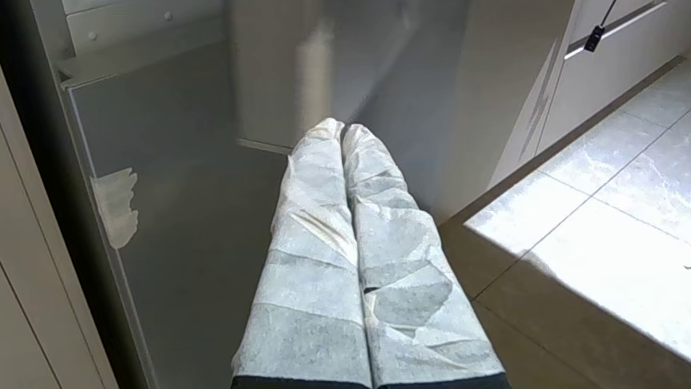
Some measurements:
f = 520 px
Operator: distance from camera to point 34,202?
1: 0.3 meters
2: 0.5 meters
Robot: 2: 0.5 meters
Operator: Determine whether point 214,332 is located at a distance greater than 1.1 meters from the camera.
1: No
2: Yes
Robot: 1: No
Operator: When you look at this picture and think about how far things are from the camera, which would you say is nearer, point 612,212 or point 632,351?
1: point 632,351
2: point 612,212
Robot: 1: point 632,351
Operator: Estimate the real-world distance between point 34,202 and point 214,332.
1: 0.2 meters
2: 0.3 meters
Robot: 2: 0.3 meters
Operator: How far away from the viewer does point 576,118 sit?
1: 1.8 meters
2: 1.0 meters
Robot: 1: 1.8 meters
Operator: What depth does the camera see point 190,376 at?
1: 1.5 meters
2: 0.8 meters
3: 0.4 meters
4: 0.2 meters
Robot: 2: 0.8 meters
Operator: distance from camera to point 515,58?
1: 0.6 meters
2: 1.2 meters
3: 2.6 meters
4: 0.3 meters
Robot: 2: 1.2 meters
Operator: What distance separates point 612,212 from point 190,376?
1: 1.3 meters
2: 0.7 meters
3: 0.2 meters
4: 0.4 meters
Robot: 1: 1.3 meters
